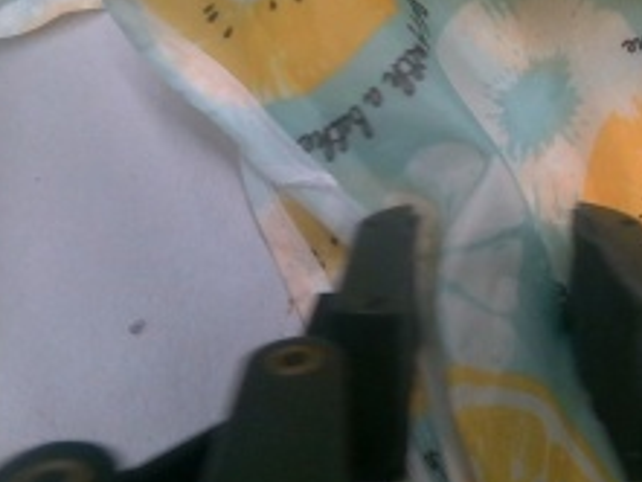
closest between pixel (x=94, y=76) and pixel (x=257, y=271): Pixel (x=257, y=271)
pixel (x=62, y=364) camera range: 0.121 m
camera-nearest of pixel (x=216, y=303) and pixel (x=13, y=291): Pixel (x=216, y=303)
